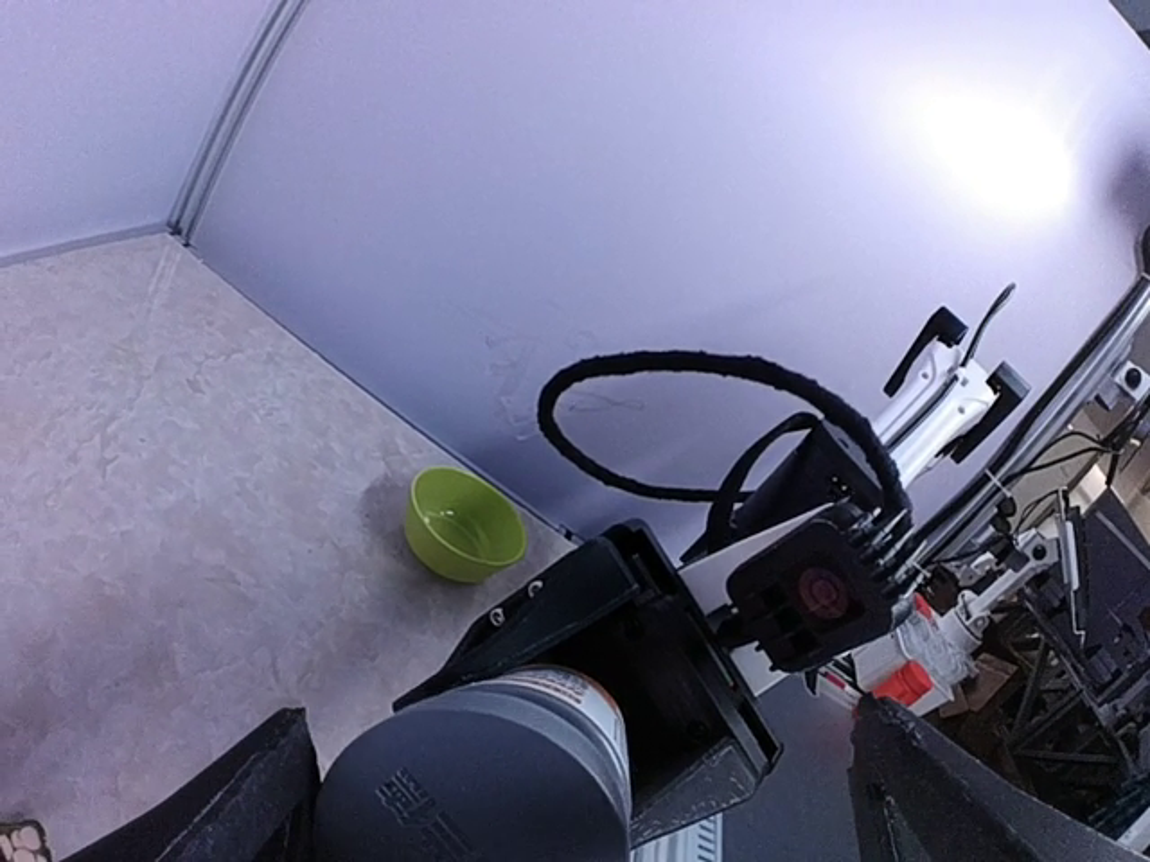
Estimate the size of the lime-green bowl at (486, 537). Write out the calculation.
Real span ≈ 10.5 cm
Opposite edges: (412, 491), (510, 564)
Span in the image = √((510 - 412)² + (564 - 491)²) = 122 px
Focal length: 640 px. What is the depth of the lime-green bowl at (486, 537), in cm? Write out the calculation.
Distance = focal length × real span / span in the image = 640 × 10.5 / 122 = 55.1 cm
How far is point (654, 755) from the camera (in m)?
0.180
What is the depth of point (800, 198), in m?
0.606
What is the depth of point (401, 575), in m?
0.498
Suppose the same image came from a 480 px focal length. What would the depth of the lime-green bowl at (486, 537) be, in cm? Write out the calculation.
Distance = focal length × real span / span in the image = 480 × 10.5 / 122 = 41.3 cm
